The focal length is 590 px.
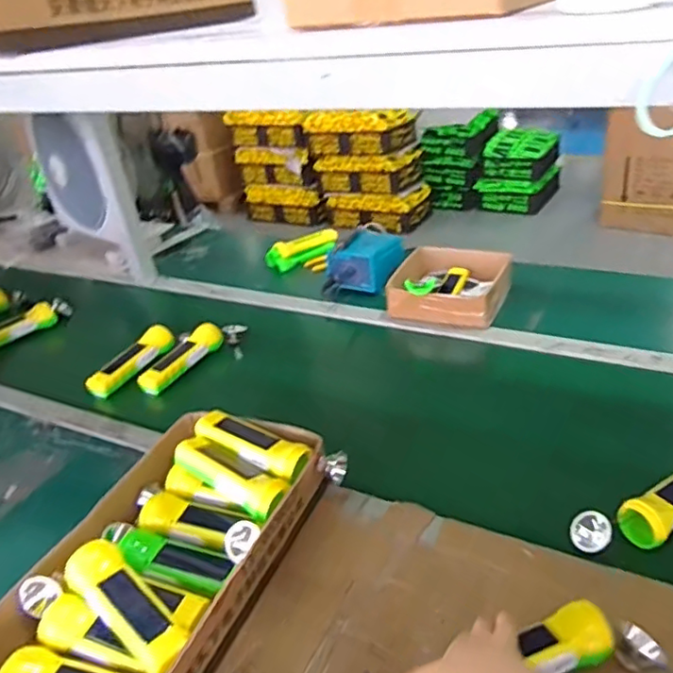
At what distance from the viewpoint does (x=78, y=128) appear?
4.479ft

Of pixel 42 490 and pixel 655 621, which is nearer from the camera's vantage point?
pixel 655 621

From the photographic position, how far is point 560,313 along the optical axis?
106.4cm

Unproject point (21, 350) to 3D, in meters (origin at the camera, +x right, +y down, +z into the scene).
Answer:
(-0.633, 0.029, 1.288)

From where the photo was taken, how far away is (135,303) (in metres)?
1.394

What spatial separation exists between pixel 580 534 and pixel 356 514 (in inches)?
10.55

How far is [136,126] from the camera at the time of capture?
5.990 feet

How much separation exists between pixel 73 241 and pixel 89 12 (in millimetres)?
1080

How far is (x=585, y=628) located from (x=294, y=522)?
13.10 inches

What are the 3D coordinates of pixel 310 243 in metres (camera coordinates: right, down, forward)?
(-0.053, -0.221, 1.414)

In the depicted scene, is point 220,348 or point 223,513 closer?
point 223,513

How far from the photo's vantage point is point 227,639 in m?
0.609

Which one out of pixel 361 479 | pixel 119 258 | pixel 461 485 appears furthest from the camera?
pixel 119 258

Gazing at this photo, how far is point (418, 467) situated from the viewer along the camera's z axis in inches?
44.39

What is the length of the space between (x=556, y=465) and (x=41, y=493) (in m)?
0.786

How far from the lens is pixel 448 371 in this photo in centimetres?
111.1

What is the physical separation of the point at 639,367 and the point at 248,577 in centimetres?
65.9

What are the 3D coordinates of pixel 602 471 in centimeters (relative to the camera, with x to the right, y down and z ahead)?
(44.0, 22.1, 91.9)

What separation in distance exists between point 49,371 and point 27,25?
80.5 centimetres

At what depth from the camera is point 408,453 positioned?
1.145 metres

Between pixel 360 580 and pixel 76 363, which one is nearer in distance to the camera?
pixel 360 580

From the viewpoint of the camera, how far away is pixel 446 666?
445 mm

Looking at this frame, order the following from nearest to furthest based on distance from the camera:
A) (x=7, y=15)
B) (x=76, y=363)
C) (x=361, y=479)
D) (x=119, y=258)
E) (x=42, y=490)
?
(x=7, y=15)
(x=42, y=490)
(x=361, y=479)
(x=76, y=363)
(x=119, y=258)
